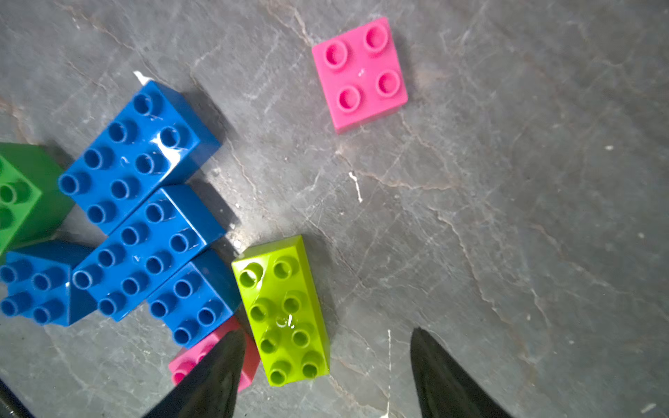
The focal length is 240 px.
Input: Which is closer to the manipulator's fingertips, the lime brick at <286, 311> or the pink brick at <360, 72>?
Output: The lime brick is closer.
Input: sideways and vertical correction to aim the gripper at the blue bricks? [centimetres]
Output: Slide 7.8 cm to the left and 6.2 cm up.
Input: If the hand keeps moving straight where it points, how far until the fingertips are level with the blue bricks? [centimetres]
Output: Estimated 3.5 cm.
